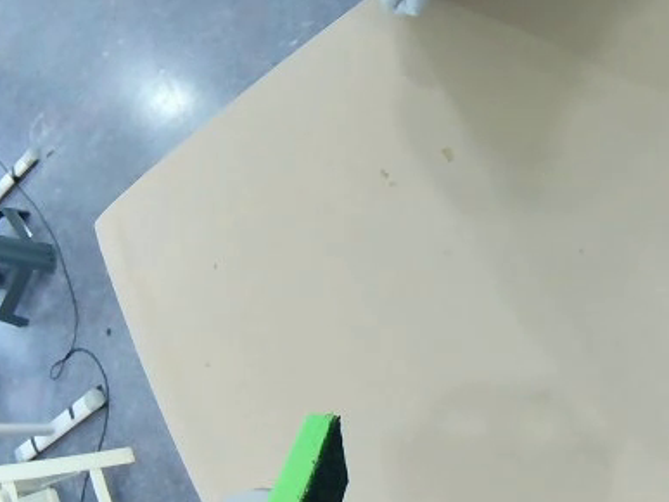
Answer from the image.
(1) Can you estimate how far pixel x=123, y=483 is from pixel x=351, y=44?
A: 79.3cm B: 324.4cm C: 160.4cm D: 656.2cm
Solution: C
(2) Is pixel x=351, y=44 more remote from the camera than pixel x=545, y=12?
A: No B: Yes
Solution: B
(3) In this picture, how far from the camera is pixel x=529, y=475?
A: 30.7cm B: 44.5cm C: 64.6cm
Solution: B
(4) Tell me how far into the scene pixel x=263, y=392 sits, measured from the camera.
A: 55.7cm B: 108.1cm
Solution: A
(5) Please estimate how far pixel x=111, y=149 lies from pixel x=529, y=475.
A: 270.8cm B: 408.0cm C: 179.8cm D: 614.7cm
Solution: C
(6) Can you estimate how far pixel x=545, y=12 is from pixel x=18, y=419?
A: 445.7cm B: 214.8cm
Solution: B
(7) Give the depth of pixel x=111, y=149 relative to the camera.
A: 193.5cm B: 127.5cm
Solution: A
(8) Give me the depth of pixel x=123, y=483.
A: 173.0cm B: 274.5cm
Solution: A
